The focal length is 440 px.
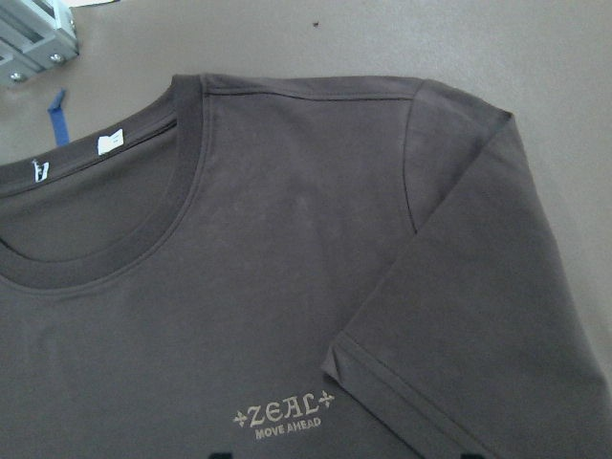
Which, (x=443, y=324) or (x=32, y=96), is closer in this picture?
(x=443, y=324)

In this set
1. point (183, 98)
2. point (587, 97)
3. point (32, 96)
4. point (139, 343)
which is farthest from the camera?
point (32, 96)

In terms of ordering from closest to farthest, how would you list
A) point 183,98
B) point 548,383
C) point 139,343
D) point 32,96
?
point 548,383 → point 139,343 → point 183,98 → point 32,96

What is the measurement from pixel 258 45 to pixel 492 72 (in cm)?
14.0

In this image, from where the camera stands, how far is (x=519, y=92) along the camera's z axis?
234mm

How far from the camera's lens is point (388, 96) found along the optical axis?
0.25m

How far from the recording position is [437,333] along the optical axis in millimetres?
216

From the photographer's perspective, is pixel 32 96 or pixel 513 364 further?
pixel 32 96

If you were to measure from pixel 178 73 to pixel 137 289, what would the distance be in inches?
5.53

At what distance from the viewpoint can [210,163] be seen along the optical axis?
10.51 inches

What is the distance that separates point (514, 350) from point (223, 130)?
199mm

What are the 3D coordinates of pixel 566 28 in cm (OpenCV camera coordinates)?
(13.8, -10.7, 23.5)

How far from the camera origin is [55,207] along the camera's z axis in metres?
0.29

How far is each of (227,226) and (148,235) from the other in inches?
2.00

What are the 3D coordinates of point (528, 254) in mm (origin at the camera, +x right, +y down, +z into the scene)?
(106, 13, 213)

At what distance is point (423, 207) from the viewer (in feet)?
0.76

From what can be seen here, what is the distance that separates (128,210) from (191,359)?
0.10 meters

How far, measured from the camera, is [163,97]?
28.4 centimetres

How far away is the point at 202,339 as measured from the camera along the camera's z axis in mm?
246

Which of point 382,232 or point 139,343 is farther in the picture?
point 139,343

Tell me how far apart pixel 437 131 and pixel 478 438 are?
0.15 metres

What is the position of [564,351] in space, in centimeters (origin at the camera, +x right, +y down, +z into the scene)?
(11.6, 5.6, 19.9)

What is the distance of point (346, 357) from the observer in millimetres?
225
